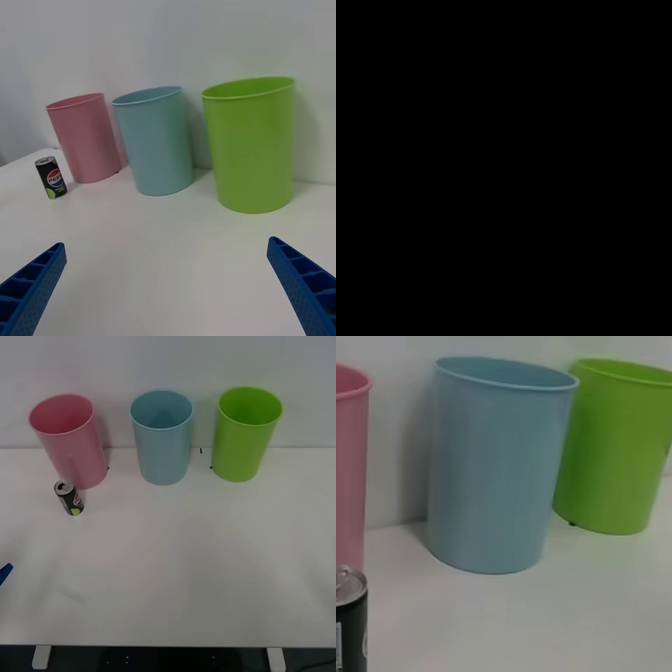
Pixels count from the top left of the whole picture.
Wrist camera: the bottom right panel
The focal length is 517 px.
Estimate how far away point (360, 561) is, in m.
0.49
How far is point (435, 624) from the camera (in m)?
0.51
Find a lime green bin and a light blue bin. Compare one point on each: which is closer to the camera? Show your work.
Lime green bin: pixel (617, 444), depth ≈ 69.4 cm
Light blue bin: pixel (492, 465), depth ≈ 54.5 cm
Compare the depths: 54.5 < 69.4
Answer: light blue bin
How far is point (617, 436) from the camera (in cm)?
69.0
